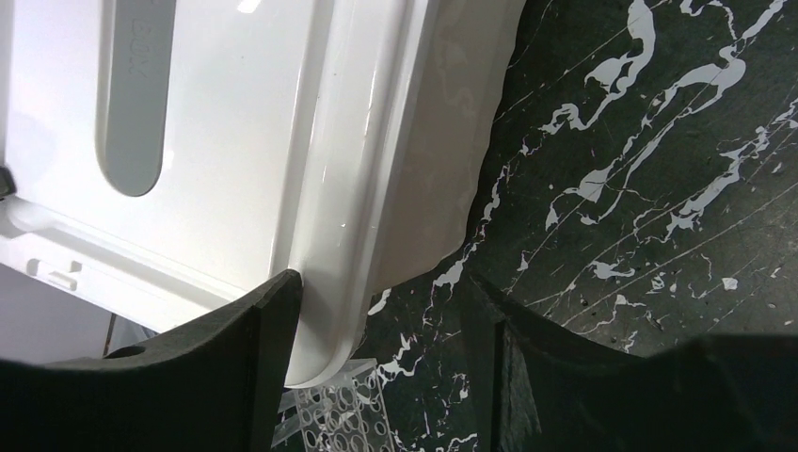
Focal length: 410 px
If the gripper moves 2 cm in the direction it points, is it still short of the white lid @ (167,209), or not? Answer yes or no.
yes

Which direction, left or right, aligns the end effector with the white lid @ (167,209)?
left

